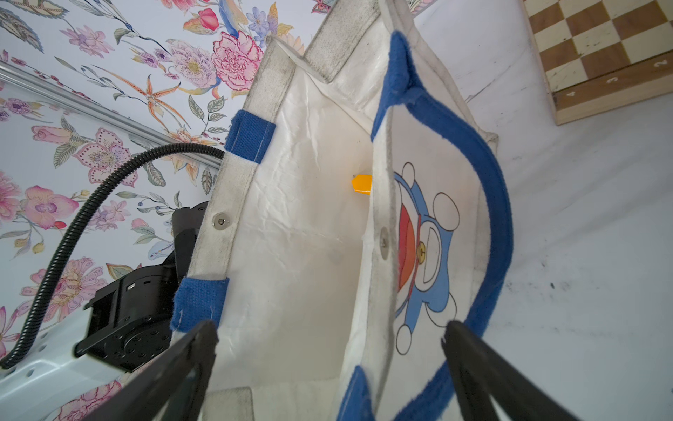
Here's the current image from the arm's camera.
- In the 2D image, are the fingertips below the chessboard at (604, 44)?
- yes
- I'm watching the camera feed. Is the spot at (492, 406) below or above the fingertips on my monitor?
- below
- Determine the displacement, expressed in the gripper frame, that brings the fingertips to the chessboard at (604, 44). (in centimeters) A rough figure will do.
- right: 25 cm, up: 11 cm and forward: 19 cm
